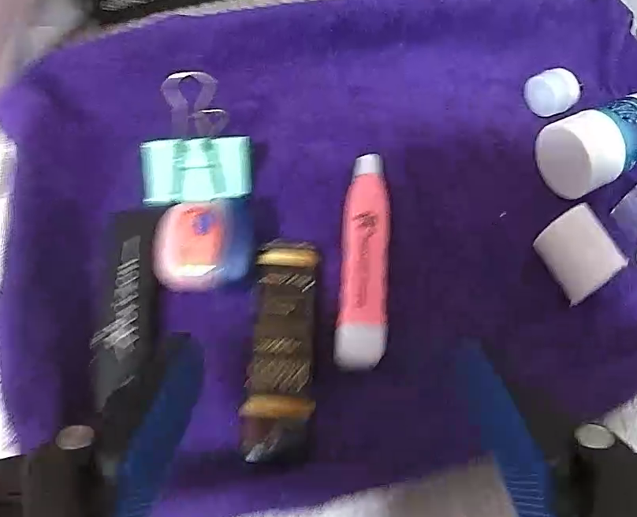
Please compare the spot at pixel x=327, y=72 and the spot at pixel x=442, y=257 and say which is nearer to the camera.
the spot at pixel x=442, y=257
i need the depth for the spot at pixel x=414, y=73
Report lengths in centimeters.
about 23.5 centimetres
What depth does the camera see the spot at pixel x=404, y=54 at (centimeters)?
about 23.4 centimetres
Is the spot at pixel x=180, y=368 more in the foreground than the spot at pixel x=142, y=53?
yes
